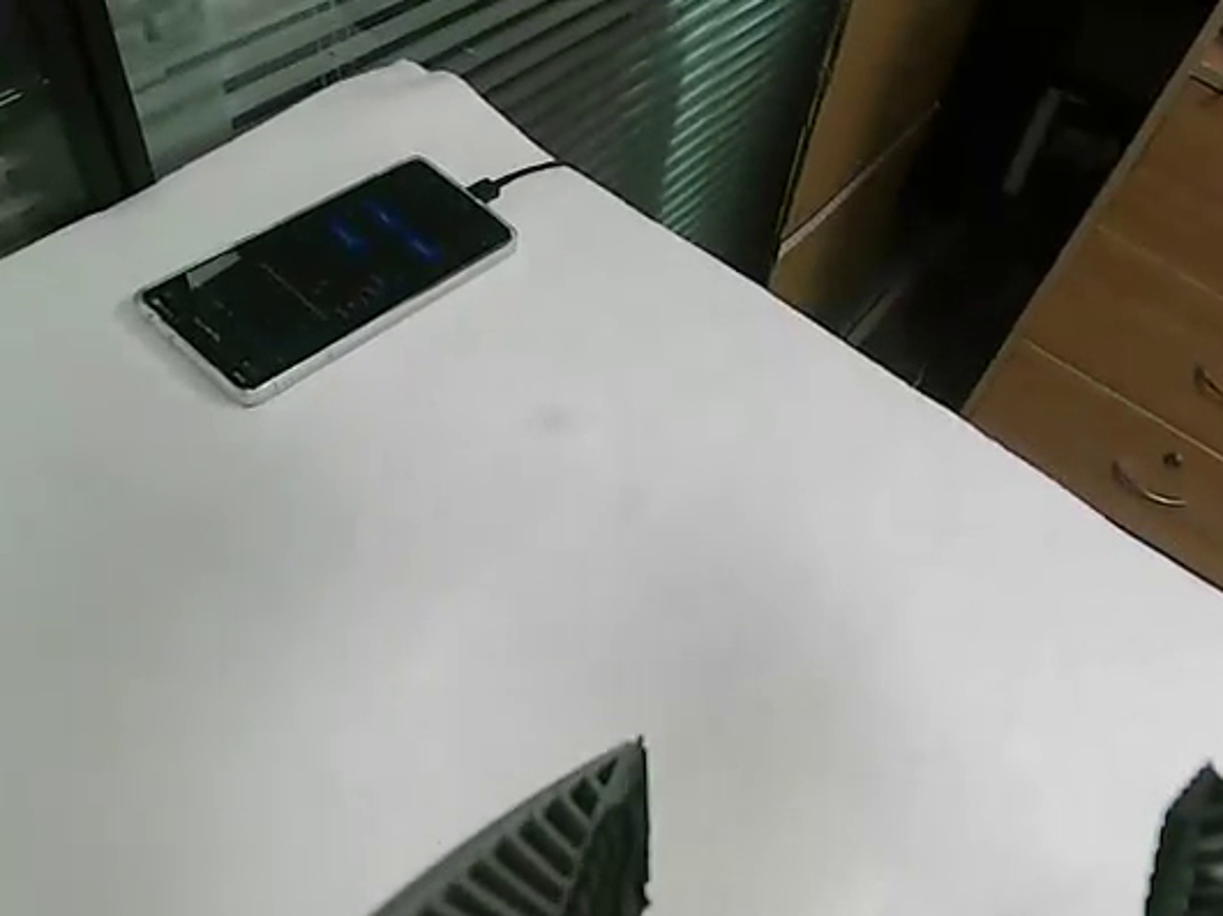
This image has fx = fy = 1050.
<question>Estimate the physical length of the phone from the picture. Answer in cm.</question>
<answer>13.8cm end to end.</answer>
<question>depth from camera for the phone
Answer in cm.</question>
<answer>The camera is 43.0cm from the phone.</answer>
